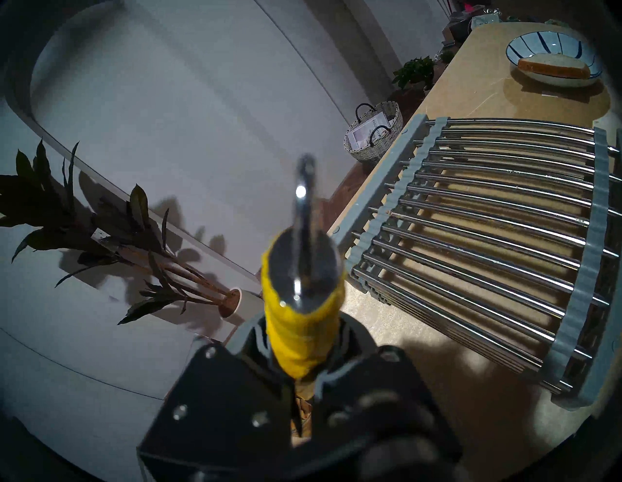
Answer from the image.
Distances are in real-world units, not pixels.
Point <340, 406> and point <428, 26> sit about 2.89 meters from each other.
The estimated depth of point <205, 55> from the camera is 1.08 meters.
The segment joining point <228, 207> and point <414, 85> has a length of 1.82 meters.
